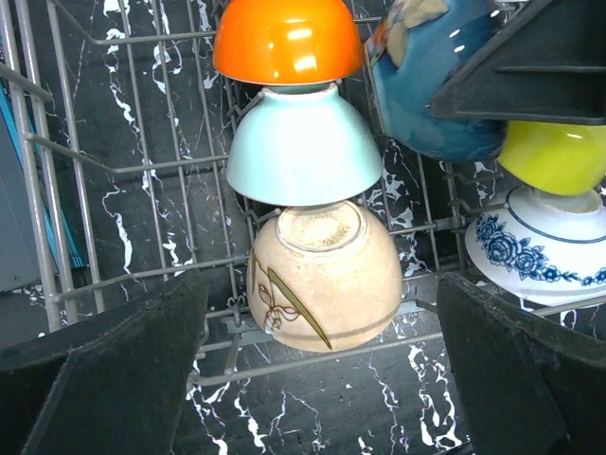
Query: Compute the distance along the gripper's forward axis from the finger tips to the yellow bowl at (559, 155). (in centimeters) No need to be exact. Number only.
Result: 12
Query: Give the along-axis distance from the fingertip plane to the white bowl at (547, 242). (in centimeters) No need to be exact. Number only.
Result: 9
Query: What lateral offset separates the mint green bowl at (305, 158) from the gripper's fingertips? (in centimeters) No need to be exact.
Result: left 1
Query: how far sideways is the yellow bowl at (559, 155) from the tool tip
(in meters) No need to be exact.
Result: right 0.15
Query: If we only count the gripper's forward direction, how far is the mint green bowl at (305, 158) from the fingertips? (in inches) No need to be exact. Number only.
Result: 5
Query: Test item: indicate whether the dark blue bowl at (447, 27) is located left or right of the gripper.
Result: right
